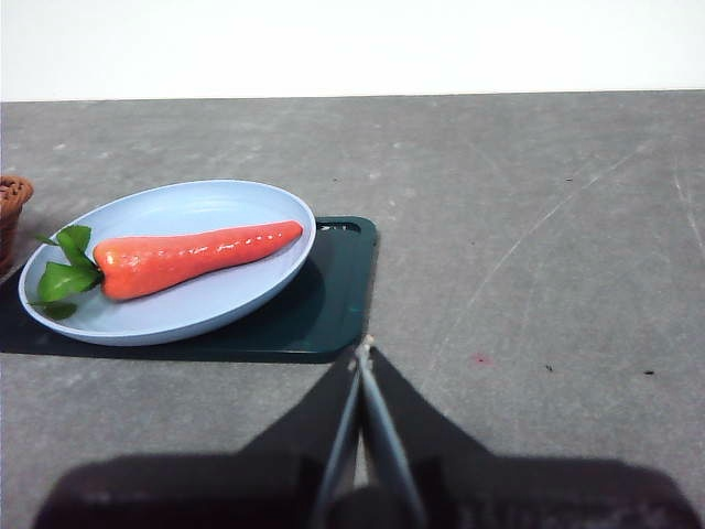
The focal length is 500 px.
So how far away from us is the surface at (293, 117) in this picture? 67.3 cm.
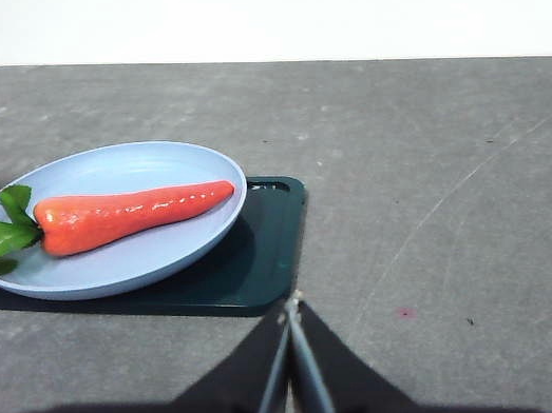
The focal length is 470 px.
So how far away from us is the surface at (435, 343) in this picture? 26.4 cm.
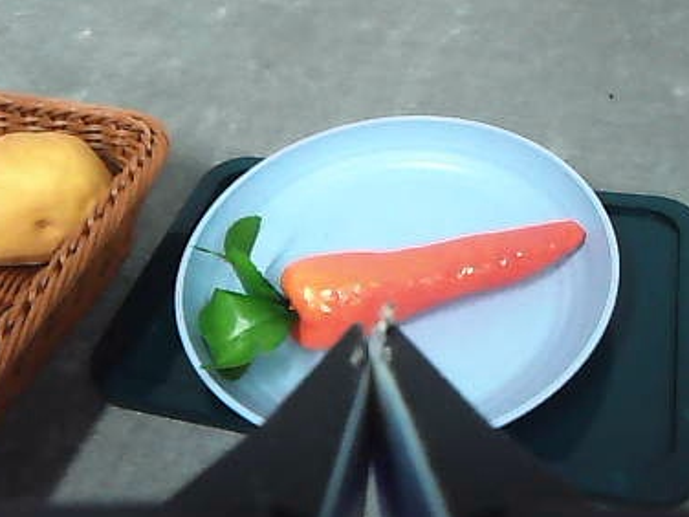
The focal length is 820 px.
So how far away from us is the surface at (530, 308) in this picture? 37.2 cm.
